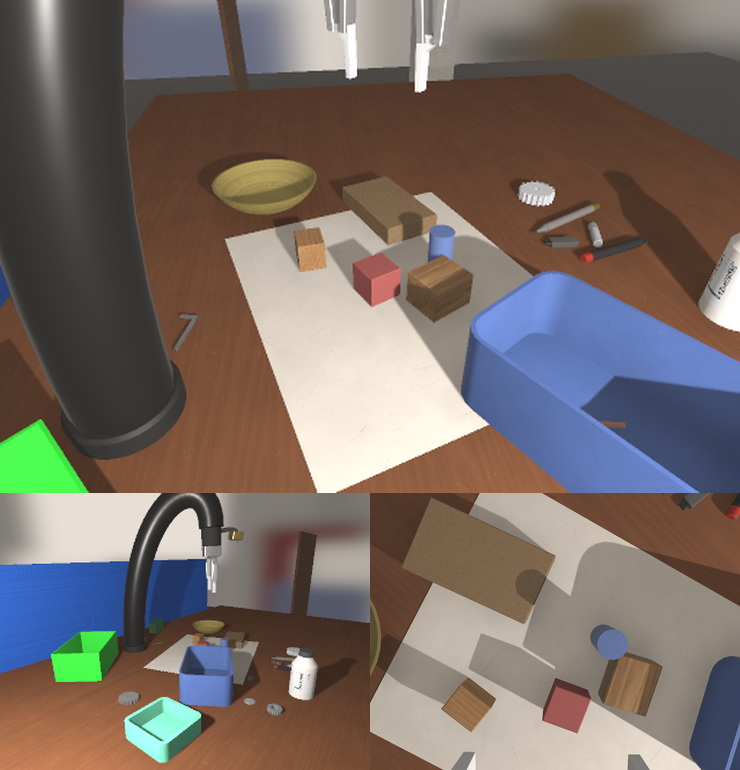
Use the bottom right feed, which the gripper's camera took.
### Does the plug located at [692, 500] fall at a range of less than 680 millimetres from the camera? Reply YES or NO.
YES.

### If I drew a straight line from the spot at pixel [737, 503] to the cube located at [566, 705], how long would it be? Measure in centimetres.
Around 25.8 centimetres.

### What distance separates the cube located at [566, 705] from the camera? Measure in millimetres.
Around 343 millimetres.

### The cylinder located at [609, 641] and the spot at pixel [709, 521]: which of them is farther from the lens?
The spot at pixel [709, 521].

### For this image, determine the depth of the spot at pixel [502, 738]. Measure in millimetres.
Around 383 millimetres.

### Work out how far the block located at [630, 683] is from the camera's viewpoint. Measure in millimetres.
Around 338 millimetres.

